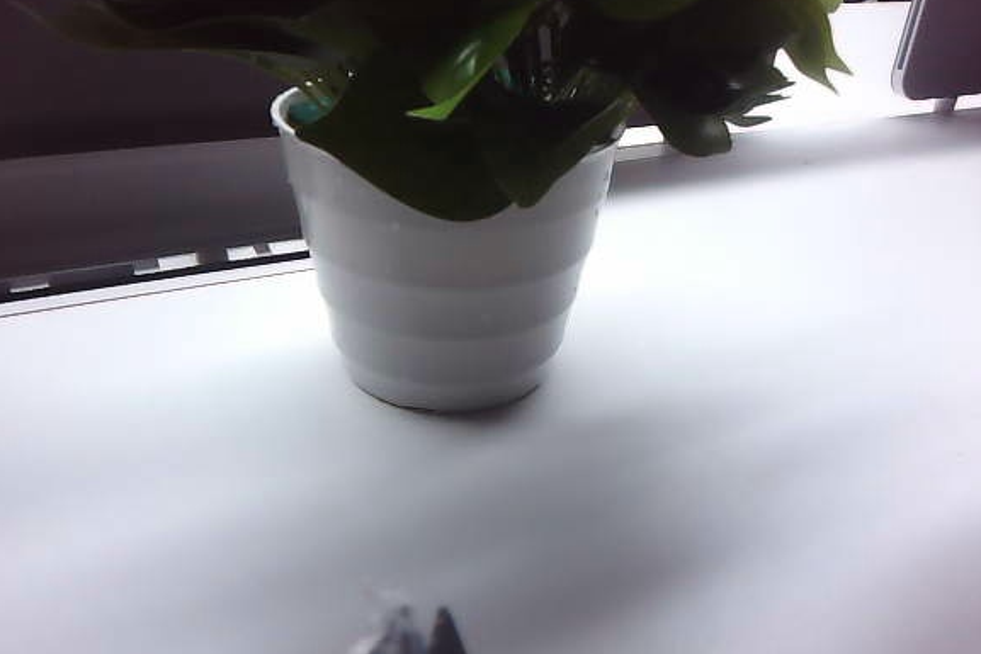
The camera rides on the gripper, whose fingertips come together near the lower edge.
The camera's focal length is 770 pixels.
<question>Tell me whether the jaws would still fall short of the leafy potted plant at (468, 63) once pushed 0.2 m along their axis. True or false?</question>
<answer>False.</answer>
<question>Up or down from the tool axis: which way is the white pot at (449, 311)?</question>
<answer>Down.</answer>
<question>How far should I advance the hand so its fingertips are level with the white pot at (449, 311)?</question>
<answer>0.236 m.</answer>
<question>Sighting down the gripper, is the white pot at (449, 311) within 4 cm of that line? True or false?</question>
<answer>False.</answer>
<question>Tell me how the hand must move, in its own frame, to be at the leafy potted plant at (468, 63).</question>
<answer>0.001 m right, then 0.042 m up, then 0.145 m forward.</answer>
